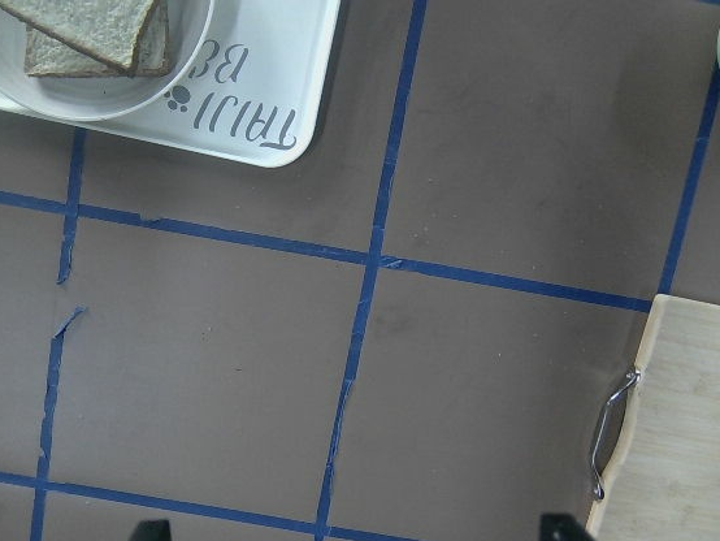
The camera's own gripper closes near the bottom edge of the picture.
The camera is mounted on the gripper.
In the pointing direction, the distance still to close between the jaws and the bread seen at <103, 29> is twenty-nine centimetres.
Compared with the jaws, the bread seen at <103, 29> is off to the left.
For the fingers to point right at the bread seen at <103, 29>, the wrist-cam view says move up.
